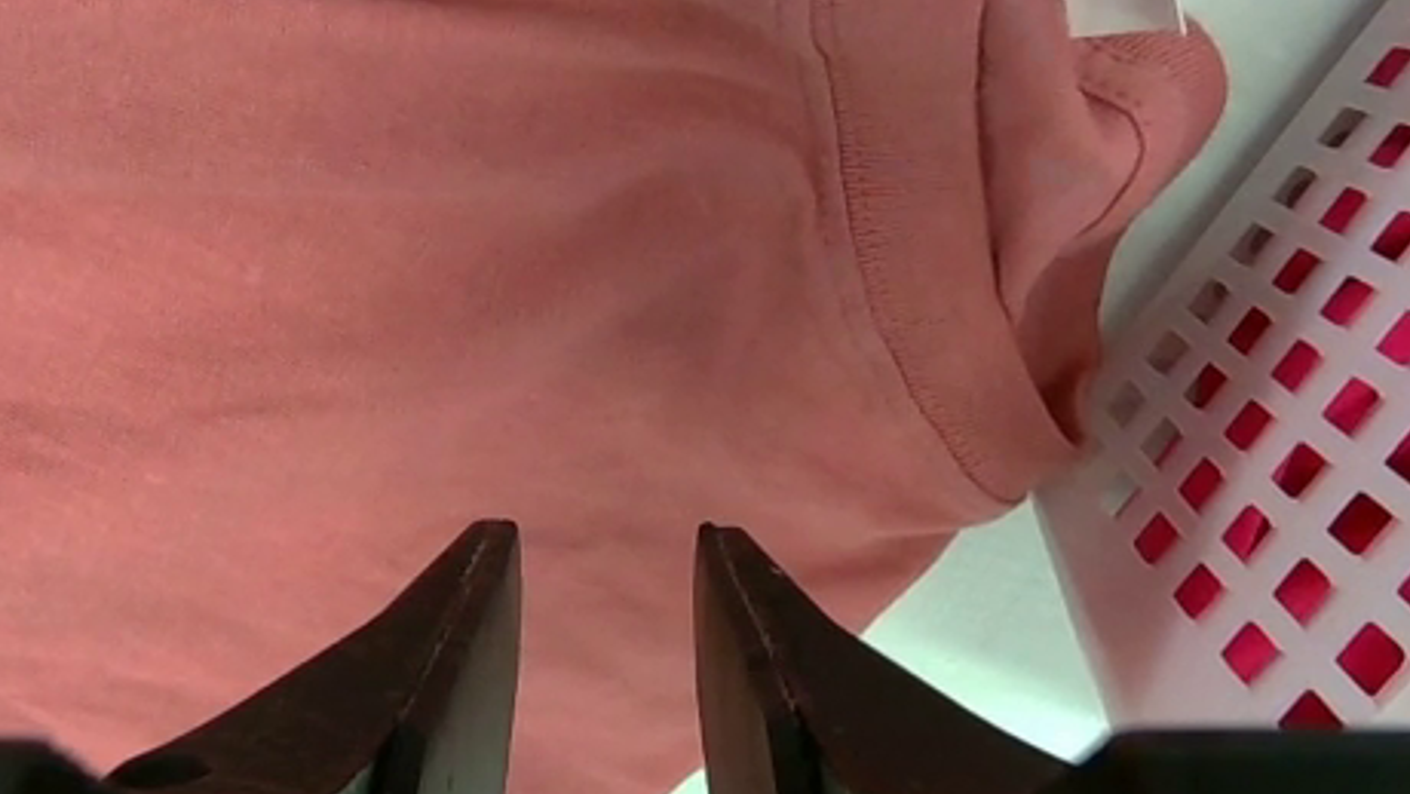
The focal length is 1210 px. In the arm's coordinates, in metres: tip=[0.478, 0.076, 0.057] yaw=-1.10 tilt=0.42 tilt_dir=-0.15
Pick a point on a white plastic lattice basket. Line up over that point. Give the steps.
White plastic lattice basket: at (1380, 442)
Where the gripper would land: (525, 353)
Error right in the image ~ 0.095 m
Error up in the image ~ 0.009 m, after correcting for the viewing angle (in raw pixels, the point is below the landing spot)
Image right, in the arm's axes = (cos(yaw), sin(yaw)) = (cos(-1.10), sin(-1.10)) = (0.454, -0.891)
Image up, in the arm's axes = (-sin(yaw), cos(yaw)) = (0.891, 0.454)
Move = error right * image right + error up * image up = 0.095 * (0.454, -0.891) + 0.009 * (0.891, 0.454) = (0.051, -0.081) m
Goal = tip + move = (0.478, 0.076) + (0.051, -0.081) = (0.529, -0.005) m
Distance to move = sqrt(0.051**2 + (-0.081)**2) = 0.096 m
Already lined up (within 0.02 m)? 0.096 >= 0.02, so no
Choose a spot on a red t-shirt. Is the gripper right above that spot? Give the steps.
Red t-shirt: at (249, 105)
Where the gripper would land: (525, 353)
Error right in the image ~ -0.036 m
Error up in the image ~ 0.044 m
Image right, in the arm's axes = (cos(yaw), sin(yaw)) = (cos(-1.10), sin(-1.10)) = (0.454, -0.891)
Image up, in the arm's axes = (-sin(yaw), cos(yaw)) = (0.891, 0.454)
Move = error right * image right + error up * image up = -0.036 * (0.454, -0.891) + 0.044 * (0.891, 0.454) = (0.023, 0.052) m
Goal = tip + move = (0.478, 0.076) + (0.023, 0.052) = (0.501, 0.128) m
Distance to move = sqrt(0.023**2 + 0.052**2) = 0.057 m
Lined up (within 0.02 m)? 0.057 >= 0.02, so no
